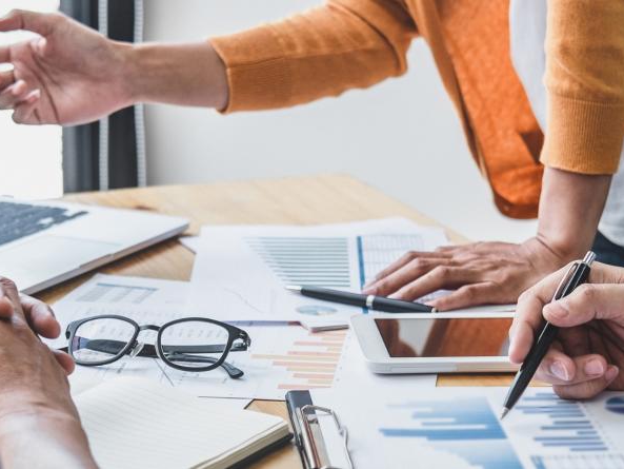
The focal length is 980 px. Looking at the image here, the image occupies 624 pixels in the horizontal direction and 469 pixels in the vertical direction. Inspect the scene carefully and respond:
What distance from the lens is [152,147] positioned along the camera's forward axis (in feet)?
8.48

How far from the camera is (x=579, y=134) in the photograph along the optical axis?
103cm

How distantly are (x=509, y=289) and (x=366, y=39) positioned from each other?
523mm

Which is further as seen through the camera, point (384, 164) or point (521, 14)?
point (384, 164)

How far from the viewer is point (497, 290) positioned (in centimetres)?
104

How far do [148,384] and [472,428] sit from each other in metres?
0.26

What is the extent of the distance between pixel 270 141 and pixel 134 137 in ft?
1.25

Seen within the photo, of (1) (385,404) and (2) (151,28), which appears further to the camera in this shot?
(2) (151,28)

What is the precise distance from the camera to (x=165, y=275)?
3.82 ft

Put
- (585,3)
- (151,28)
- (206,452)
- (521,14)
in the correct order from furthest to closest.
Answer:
1. (151,28)
2. (521,14)
3. (585,3)
4. (206,452)

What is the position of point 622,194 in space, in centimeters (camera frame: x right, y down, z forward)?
(40, -5, 128)

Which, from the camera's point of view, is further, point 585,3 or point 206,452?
point 585,3

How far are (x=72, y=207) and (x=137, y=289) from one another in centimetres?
33

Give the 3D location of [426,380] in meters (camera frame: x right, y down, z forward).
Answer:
(0.10, 0.13, 0.84)

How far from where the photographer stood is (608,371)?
2.63 ft

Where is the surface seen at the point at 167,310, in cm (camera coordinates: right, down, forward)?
(-15, 8, 102)

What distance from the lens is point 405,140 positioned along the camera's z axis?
2.72 metres

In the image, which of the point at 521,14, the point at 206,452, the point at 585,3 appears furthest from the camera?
the point at 521,14

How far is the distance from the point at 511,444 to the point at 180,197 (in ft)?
3.07

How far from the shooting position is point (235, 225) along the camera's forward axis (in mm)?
1392

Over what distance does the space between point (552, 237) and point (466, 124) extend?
0.34 m

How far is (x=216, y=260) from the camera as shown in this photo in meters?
1.22

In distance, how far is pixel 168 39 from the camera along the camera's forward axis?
241 centimetres
